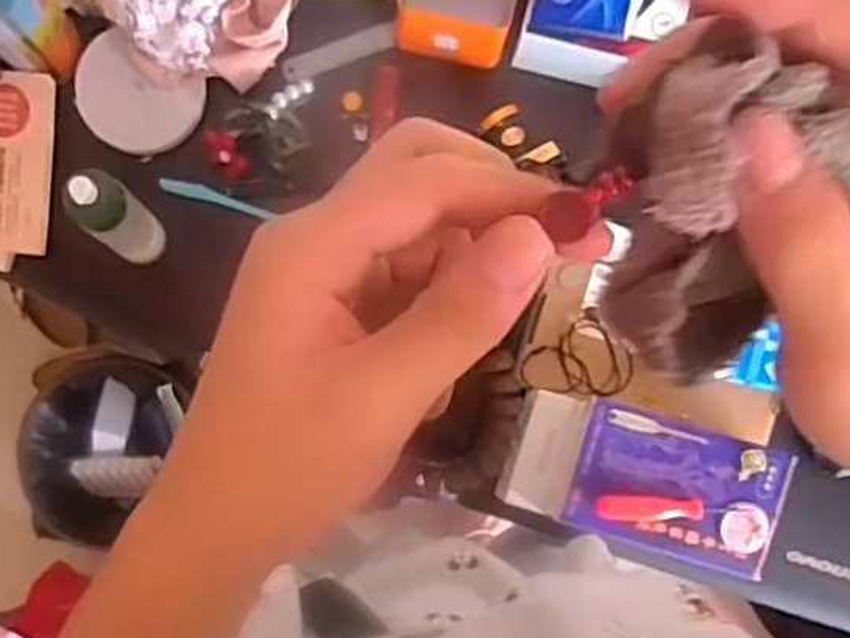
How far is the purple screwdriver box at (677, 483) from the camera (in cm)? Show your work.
Opposite edges: (574, 466), (776, 525)
Real size ~ 14.6 cm
Size in pixels = sqrt((776 - 574)**2 + (525 - 466)**2) = 210 px
Focal length ~ 880 px
Depth = focal length * real size / size in pixels = 880 * 14.6 / 210 = 61.2 cm
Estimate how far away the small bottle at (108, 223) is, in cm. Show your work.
Opposite edges: (65, 179), (164, 252)
Real size ~ 9.3 cm
Size in pixels = sqrt((164 - 65)**2 + (252 - 179)**2) = 123 px
Depth = focal length * real size / size in pixels = 880 * 9.3 / 123 = 66.5 cm
